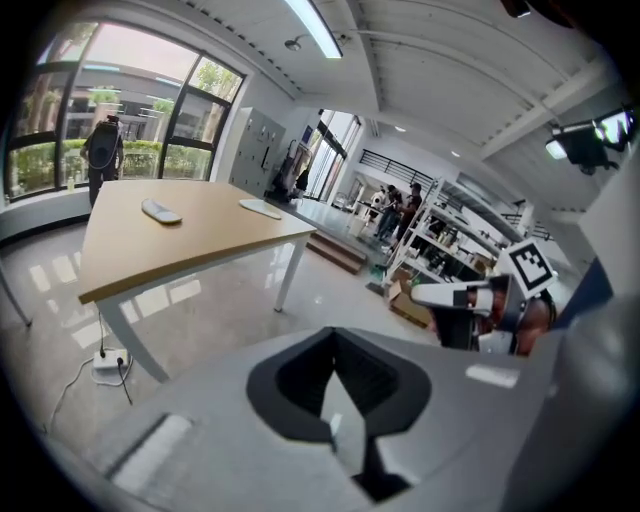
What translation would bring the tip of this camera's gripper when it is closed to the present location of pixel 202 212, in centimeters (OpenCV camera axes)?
(-50.4, -22.1, 39.2)

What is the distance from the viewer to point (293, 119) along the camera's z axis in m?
2.719

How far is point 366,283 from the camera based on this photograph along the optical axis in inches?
83.24

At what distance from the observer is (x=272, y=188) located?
3327 mm

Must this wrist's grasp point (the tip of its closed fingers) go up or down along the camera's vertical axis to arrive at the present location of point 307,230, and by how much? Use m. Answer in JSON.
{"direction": "up", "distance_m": 0.180}

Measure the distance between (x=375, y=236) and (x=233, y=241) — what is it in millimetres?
4325

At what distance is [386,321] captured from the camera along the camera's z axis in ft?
4.938

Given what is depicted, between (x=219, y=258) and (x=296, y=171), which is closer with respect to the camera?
(x=219, y=258)

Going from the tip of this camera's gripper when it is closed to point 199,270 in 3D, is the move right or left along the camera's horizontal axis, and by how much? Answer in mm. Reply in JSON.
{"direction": "left", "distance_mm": 342}

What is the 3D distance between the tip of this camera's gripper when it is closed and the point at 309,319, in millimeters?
1175

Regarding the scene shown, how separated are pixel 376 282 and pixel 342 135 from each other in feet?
19.575

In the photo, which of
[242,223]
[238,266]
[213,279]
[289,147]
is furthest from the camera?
[289,147]

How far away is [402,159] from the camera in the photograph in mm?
5855

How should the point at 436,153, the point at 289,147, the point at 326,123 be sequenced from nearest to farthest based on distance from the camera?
the point at 289,147 → the point at 326,123 → the point at 436,153

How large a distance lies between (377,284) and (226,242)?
2.008m

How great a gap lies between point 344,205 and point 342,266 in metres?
4.921

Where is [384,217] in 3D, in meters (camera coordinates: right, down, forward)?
(1.736, -1.058, 4.148)

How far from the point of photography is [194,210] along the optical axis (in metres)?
0.489

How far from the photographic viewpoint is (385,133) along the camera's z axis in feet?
19.096

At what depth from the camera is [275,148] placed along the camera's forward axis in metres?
2.438

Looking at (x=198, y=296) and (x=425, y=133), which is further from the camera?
(x=425, y=133)

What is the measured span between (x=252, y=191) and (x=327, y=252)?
1831 mm

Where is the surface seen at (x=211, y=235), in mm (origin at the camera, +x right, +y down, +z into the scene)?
(-353, -57, 403)

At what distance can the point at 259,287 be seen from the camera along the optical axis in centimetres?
125.3

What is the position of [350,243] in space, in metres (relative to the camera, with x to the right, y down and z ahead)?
(0.476, -0.191, 2.752)

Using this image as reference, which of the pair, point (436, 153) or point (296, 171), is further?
point (436, 153)

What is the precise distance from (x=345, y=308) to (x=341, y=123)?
6365 millimetres
